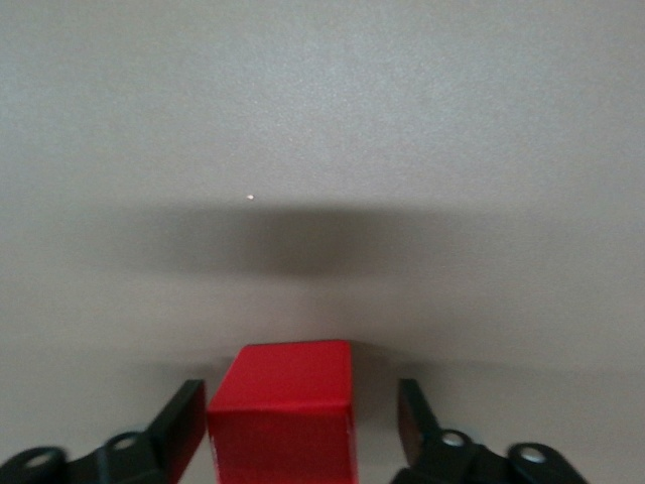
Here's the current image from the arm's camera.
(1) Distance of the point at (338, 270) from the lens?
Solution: It's roughly 16.7 cm from the lens.
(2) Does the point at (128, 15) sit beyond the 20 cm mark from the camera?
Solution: No
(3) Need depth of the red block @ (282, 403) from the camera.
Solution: 13.2 cm from the camera.
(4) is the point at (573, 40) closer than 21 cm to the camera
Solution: Yes
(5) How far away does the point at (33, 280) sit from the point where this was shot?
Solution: The camera is 17.1 cm from the point at (33, 280).
